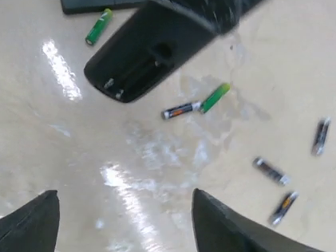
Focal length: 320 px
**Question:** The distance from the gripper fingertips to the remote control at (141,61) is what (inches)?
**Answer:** Approximately 3.6 in.

